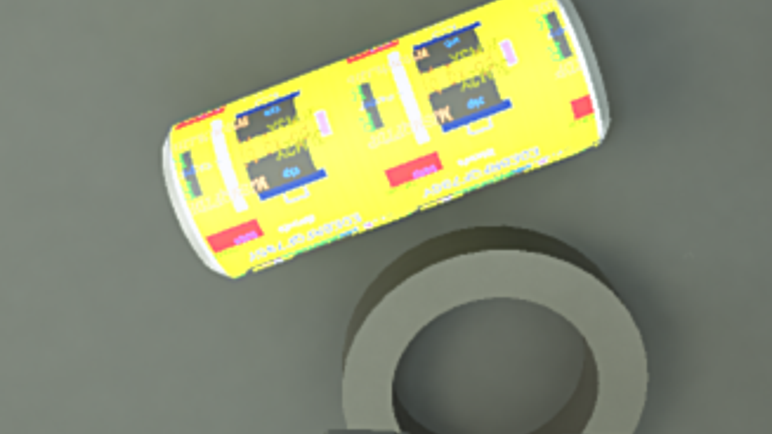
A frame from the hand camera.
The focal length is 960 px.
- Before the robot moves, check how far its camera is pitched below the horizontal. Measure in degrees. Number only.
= 70
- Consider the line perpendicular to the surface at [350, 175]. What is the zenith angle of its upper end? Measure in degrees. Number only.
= 3
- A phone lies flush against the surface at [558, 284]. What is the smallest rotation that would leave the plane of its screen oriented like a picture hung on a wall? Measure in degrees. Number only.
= 90
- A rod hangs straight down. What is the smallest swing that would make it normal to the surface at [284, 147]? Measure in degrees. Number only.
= 30
